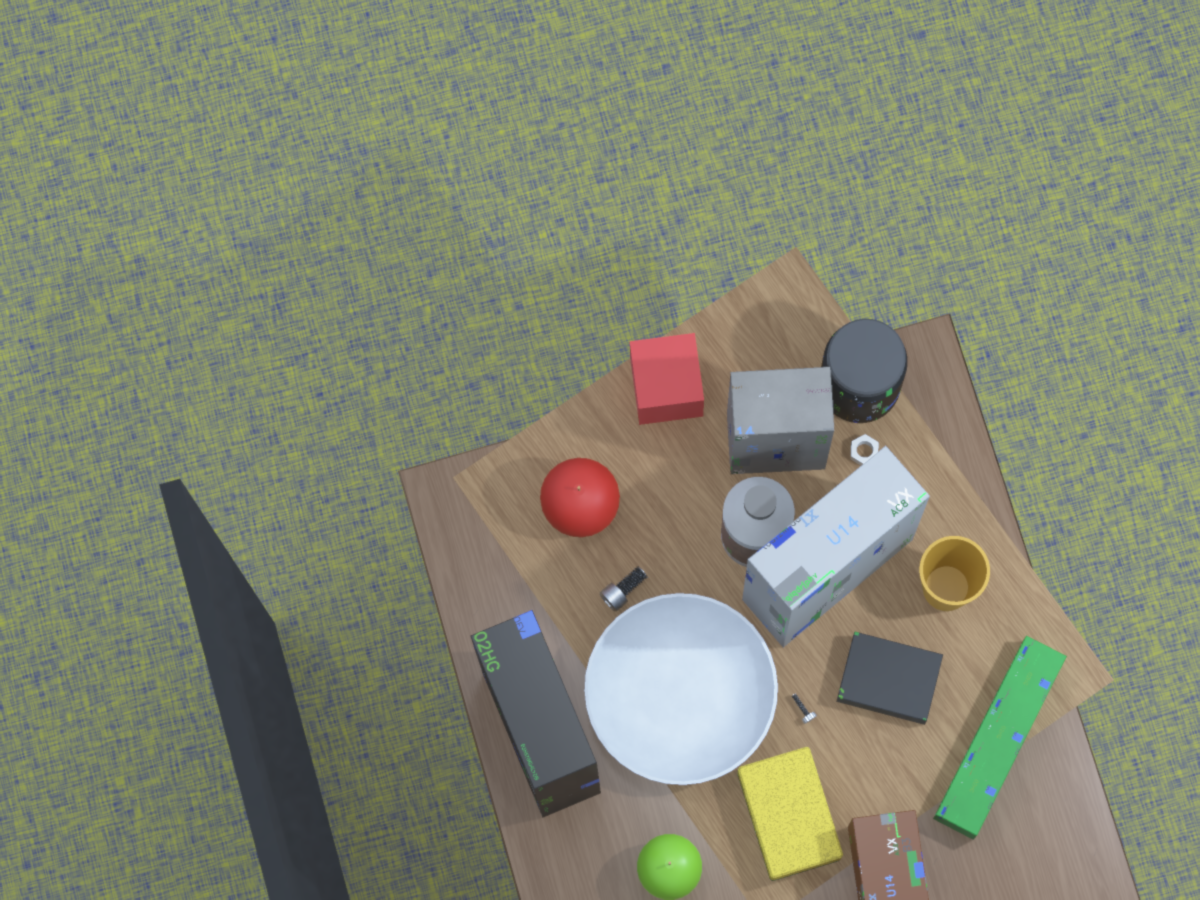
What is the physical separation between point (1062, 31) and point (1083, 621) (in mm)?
714

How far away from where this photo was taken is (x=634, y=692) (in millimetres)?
3157

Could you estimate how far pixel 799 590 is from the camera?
2.97 m

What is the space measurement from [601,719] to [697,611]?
0.454 feet

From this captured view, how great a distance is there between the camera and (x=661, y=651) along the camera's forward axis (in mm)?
3166

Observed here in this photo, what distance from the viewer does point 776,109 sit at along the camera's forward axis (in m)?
3.93

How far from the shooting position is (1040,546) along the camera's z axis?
381.0 centimetres

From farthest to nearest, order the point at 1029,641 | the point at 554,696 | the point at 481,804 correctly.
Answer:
the point at 481,804, the point at 1029,641, the point at 554,696

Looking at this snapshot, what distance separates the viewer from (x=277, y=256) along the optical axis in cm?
390.2

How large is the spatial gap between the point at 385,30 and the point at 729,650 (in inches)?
44.40

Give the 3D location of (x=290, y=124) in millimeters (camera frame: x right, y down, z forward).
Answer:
(-368, -387, 3938)

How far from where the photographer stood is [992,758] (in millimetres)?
3105

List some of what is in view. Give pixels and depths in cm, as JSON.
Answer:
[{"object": "box", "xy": [537, 713], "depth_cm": 293.2}, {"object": "bolt", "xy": [622, 589], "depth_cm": 316.6}]

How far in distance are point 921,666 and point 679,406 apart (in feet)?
1.11

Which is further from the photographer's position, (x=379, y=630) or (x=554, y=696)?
(x=379, y=630)

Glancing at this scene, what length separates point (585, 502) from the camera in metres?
3.13

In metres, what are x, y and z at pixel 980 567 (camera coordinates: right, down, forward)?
(0.358, 0.111, 3.115)

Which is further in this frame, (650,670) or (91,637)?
(91,637)
